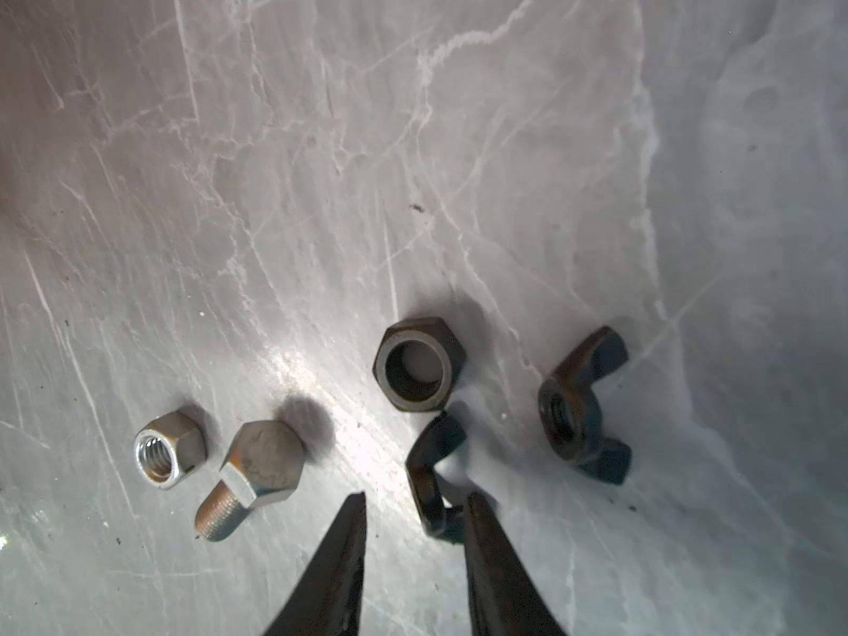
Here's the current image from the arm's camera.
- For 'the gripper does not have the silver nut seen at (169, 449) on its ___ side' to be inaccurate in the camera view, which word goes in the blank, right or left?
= left
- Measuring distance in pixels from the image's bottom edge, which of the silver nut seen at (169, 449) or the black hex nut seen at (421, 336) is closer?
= the silver nut
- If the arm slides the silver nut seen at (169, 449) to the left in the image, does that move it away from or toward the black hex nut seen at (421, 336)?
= away from
